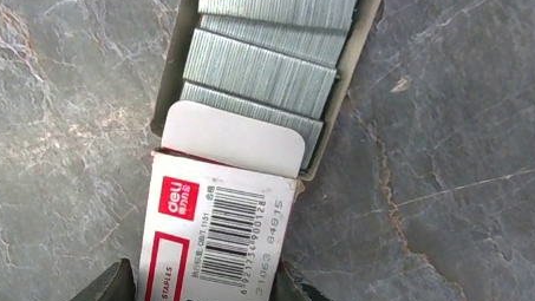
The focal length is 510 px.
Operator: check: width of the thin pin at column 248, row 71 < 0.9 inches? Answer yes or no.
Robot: yes
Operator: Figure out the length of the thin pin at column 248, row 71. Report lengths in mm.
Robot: I make the thin pin at column 248, row 71 about 34 millimeters.
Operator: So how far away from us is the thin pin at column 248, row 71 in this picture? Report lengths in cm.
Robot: Close to 12.1 centimeters.
